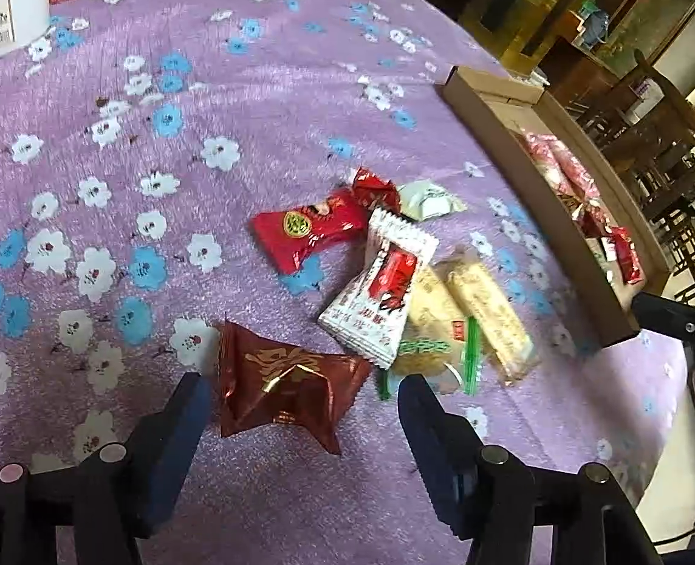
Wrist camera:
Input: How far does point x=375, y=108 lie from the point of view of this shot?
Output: 11.4 in
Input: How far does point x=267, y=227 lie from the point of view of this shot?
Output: 6.9 in
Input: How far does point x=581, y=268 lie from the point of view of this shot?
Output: 10.9 in
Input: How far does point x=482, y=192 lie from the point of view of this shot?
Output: 11.5 in
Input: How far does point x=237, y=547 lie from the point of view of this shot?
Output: 4.7 in
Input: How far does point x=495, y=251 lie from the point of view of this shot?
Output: 10.3 in
